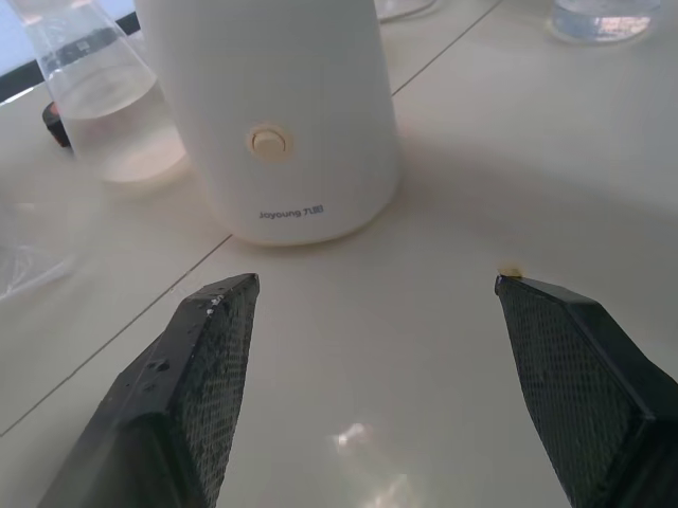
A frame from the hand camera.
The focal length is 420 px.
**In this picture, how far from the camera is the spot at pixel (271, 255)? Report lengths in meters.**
Its depth is about 0.273 m.

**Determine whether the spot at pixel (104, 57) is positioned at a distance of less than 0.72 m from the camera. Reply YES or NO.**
YES

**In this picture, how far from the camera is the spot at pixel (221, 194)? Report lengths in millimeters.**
Close to 252 mm.

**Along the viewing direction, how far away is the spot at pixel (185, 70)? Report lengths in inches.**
Around 7.7 in.

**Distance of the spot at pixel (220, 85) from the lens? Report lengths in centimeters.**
19.6 cm from the camera.

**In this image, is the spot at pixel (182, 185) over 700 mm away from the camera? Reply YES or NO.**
NO

